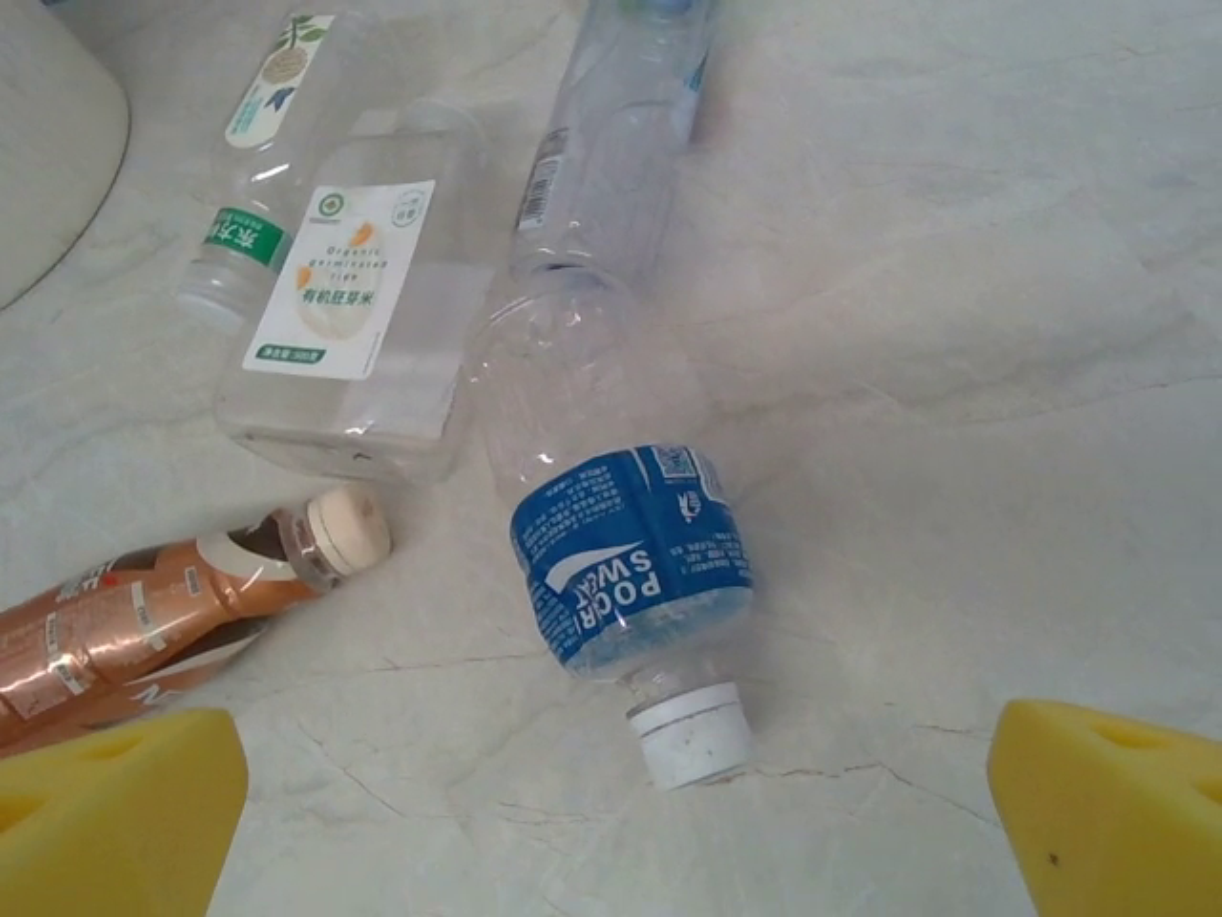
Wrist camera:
Input: If the small bottle near x=134, y=631 stays put and the Pocari bottle near x=621, y=530 is nudged so they touch, which way is the Pocari bottle near x=621, y=530 nudged, right or left, as the camera sees it? Format: JSON
Output: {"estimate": "left"}
Input: Switching this landscape shot to portrait by rotating it 90 degrees to the left, is the Pocari bottle near x=621, y=530 above or below the small bottle near x=134, y=631? Format: JSON
Output: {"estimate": "above"}
